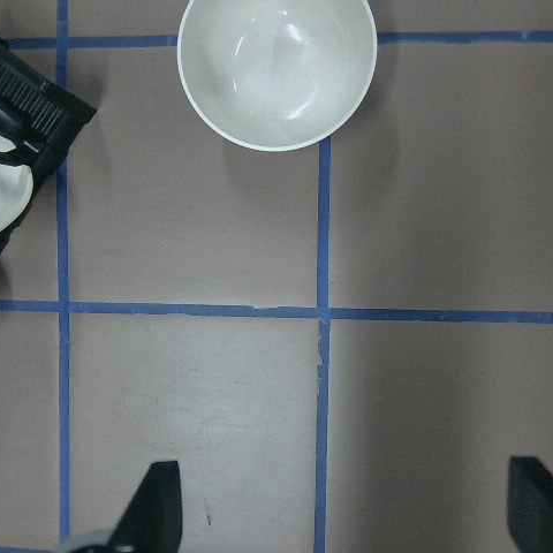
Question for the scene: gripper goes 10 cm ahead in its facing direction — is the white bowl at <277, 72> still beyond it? Yes
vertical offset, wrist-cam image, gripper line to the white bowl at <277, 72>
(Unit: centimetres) Estimate: 19.9 cm up.
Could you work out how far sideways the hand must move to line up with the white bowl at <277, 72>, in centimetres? Estimate: 3.4 cm to the left.
